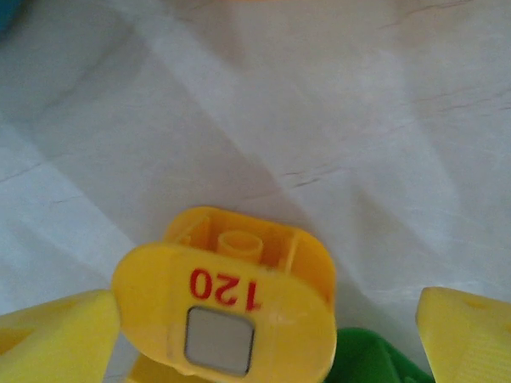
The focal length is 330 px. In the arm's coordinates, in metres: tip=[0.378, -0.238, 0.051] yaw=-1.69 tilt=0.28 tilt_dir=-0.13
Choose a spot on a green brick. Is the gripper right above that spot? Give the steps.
Green brick: pixel (375, 362)
Spot straight below the gripper: (267, 306)
Error right in the picture ≈ 0.038 m
Error up in the picture ≈ -0.034 m
Picture right, in the arm's axes = (cos(yaw), sin(yaw)) = (cos(-1.69), sin(-1.69)) = (-0.119, -0.993)
Picture up, in the arm's axes = (-sin(yaw), cos(yaw)) = (0.993, -0.119)
Move = error right × picture right + error up × picture up = 0.038 × (-0.119, -0.993) + (-0.034) × (0.993, -0.119) = (-0.038, -0.034) m
New position = tip + move = (0.378, -0.238) + (-0.038, -0.034) = (0.340, -0.272) m
Length of the move = √((-0.038)² + (-0.034)²) = 0.051 m
Lined up (within 0.02 m)? 0.051 ≥ 0.02, so no
